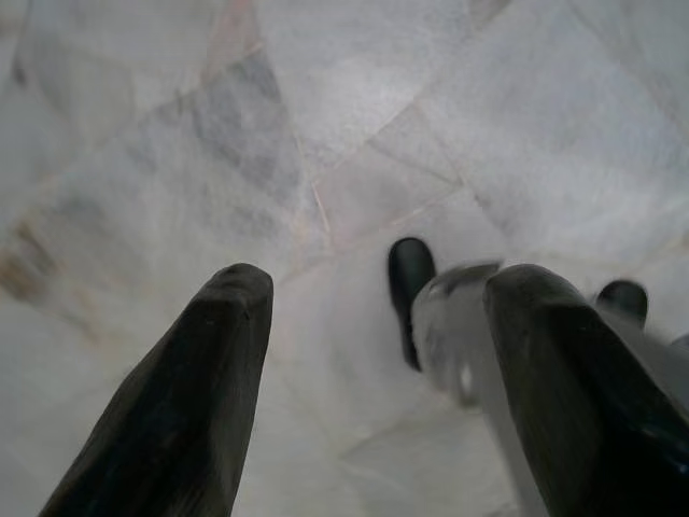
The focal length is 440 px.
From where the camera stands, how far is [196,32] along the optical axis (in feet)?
2.070

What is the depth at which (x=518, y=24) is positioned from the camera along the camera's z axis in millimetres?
597

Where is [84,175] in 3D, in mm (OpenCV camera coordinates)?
(-405, -123, 664)

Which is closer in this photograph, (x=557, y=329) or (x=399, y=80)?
(x=557, y=329)

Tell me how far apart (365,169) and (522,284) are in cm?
55.1

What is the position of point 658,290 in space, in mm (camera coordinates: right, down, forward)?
(445, 51, 615)

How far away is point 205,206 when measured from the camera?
25.72 inches

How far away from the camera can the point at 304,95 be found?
0.623 meters

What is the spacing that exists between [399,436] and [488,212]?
359mm

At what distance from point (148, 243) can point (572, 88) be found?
660 millimetres

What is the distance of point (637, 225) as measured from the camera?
2.005 ft

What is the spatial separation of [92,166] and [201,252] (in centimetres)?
21.6

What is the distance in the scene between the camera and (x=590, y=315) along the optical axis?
0.235ft

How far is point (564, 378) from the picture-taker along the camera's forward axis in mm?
65

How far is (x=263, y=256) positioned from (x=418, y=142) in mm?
279

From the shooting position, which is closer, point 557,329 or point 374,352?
point 557,329

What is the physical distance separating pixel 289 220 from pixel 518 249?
0.335m

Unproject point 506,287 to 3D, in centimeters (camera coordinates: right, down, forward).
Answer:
(3.4, 0.7, 9.3)

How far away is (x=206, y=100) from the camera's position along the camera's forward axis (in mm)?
639

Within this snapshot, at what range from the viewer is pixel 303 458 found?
26.21 inches

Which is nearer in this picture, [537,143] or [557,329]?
[557,329]
